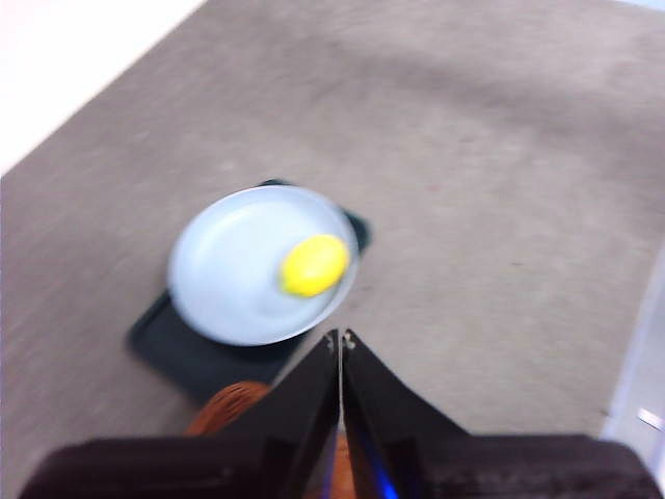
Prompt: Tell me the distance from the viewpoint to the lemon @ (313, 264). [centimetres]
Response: Roughly 48.3 centimetres from the viewpoint.

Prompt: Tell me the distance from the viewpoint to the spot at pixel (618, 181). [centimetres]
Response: Roughly 56.1 centimetres from the viewpoint.

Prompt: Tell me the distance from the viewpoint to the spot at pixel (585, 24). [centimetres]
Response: Roughly 70.9 centimetres from the viewpoint.

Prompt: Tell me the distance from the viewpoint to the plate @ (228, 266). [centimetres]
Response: Roughly 54.7 centimetres from the viewpoint.

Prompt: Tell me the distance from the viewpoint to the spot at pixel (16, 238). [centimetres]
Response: Roughly 60.0 centimetres from the viewpoint.

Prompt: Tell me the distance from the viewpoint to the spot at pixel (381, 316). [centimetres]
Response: Roughly 50.0 centimetres from the viewpoint.

